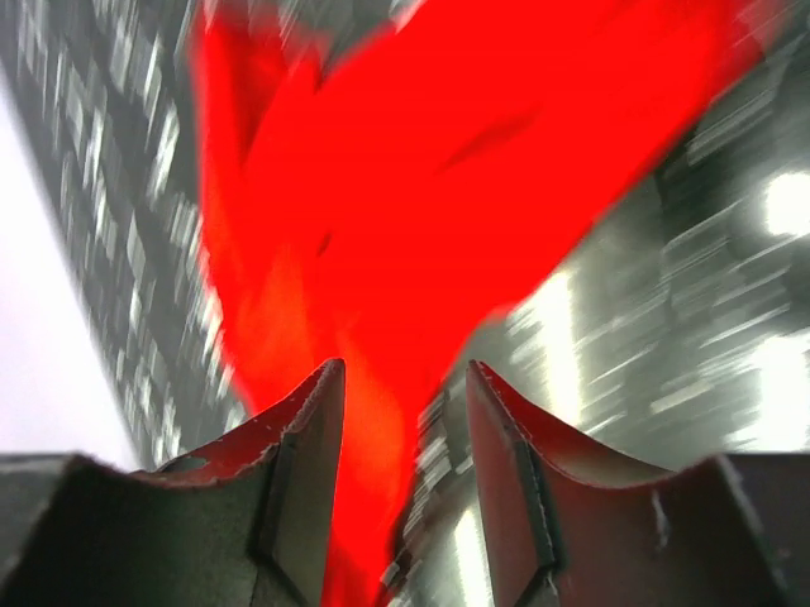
1. How far is the red cloth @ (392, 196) from where the picture was taken (millimetres)? Tell me briefly.
About 261 millimetres from the camera.
2. How far does the red cloth sit to either side of the jaws (millimetres)? Answer in a sentence.
My estimate is 7 millimetres to the left.
